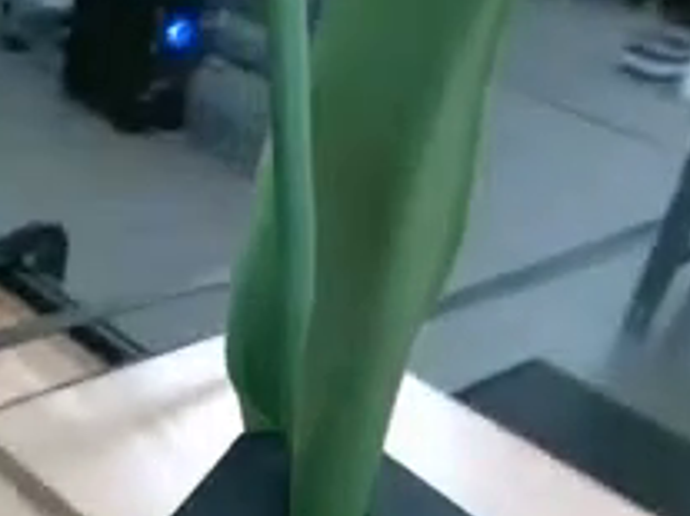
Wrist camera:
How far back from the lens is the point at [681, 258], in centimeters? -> It's roughly 318cm from the lens.
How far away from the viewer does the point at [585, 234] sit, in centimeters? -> I'd estimate 377cm.
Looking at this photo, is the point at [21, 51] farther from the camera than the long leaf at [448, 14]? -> Yes
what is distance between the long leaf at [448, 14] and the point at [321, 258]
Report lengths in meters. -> About 0.02m.
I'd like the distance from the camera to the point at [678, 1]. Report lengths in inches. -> The depth is 224in.
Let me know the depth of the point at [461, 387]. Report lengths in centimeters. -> Roughly 258cm.
